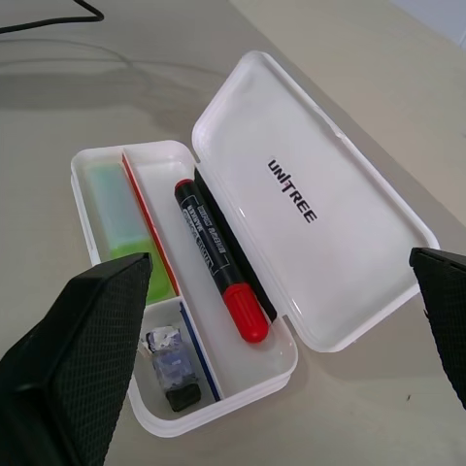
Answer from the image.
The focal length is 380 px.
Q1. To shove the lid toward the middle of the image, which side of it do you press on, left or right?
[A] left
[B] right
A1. [B]

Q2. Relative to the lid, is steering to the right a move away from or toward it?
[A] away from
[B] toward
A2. [B]

